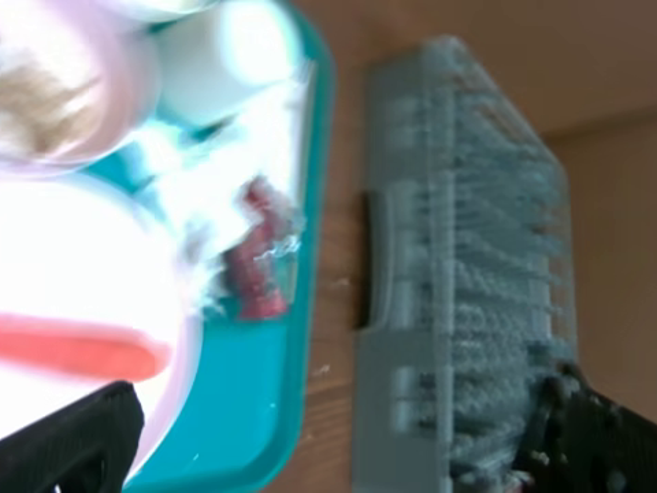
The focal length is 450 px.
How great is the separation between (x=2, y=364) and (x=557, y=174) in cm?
87.8

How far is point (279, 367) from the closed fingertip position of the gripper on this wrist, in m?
0.299

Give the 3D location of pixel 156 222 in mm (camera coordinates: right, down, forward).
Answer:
(-111, -16, 296)

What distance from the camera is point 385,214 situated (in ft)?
1.558

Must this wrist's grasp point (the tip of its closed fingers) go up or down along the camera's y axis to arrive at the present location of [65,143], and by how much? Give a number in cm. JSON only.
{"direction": "up", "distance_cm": 9.1}

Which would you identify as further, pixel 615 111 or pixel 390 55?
pixel 615 111

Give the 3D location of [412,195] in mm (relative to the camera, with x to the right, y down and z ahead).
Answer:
(88, -54, 462)

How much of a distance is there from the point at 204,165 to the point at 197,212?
0.040 m

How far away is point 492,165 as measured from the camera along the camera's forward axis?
25.21 inches

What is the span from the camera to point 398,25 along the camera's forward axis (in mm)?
615

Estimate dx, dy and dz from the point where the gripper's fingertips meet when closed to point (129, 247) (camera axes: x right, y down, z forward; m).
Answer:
(-0.130, -0.034, 0.192)

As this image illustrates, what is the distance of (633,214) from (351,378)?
28.12 inches

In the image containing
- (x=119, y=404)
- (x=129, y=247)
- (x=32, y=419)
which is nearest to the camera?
(x=119, y=404)

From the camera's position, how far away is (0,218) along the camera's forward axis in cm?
24.0

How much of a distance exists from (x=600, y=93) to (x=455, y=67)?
0.462 meters

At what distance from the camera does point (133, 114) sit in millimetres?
264

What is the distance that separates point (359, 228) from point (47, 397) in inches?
12.71

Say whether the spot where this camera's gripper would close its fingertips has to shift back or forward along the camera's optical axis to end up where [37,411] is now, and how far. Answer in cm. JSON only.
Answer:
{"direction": "forward", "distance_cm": 15.2}

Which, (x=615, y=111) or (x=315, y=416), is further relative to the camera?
(x=615, y=111)

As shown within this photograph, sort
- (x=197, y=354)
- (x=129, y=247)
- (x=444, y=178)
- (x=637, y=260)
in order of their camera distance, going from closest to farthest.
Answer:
(x=129, y=247), (x=197, y=354), (x=444, y=178), (x=637, y=260)

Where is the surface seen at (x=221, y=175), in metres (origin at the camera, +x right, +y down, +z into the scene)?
(-0.078, -0.052, 0.330)

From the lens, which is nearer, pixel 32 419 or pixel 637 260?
pixel 32 419

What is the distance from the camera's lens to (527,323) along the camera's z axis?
676 millimetres

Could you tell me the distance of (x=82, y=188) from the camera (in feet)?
0.847

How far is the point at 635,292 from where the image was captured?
2.636ft

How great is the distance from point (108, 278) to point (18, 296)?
0.047 meters

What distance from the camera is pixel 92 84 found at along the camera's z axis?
0.270 m
